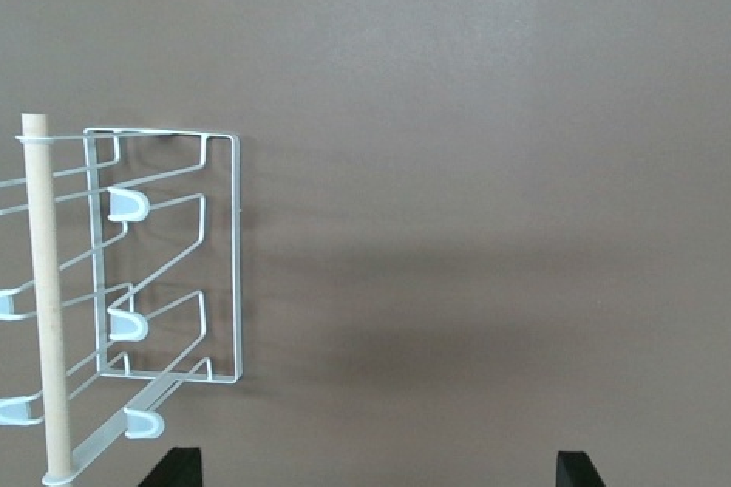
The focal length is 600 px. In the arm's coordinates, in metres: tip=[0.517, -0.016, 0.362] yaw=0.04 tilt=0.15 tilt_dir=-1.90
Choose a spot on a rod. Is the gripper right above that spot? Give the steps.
Rod: pixel (33, 122)
Where the gripper would land: (430, 211)
Gap right in the picture ≈ -0.215 m
Gap up in the picture ≈ 0.088 m
Picture right, in the arm's axes = (cos(yaw), sin(yaw)) = (cos(0.04), sin(0.04)) = (0.999, 0.040)
Picture up, in the arm's axes = (-sin(yaw), cos(yaw)) = (-0.040, 0.999)
Move = gap right × picture right + gap up × picture up = -0.215 × (0.999, 0.040) + 0.088 × (-0.040, 0.999) = (-0.218, 0.079) m
Target = tip + move = (0.517, -0.016) + (-0.218, 0.079) = (0.299, 0.063) m
Distance to move = √((-0.218)² + 0.079²) = 0.232 m
Lined up (within 0.02 m)? 0.232 ≥ 0.02, so no
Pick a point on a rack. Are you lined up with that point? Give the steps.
Rack: pixel (142, 258)
Where the gripper would land: (430, 211)
Gap right in the picture ≈ -0.260 m
Gap up in the picture ≈ -0.041 m
Picture right, in the arm's axes = (cos(yaw), sin(yaw)) = (cos(0.04), sin(0.04)) = (0.999, 0.040)
Picture up, in the arm's axes = (-sin(yaw), cos(yaw)) = (-0.040, 0.999)
Move = gap right × picture right + gap up × picture up = -0.260 × (0.999, 0.040) + (-0.041) × (-0.040, 0.999) = (-0.258, -0.051) m
Target = tip + move = (0.517, -0.016) + (-0.258, -0.051) = (0.259, -0.067) m
Distance to move = √((-0.258)² + (-0.051)²) = 0.263 m
Lined up (within 0.02 m)? 0.263 ≥ 0.02, so no
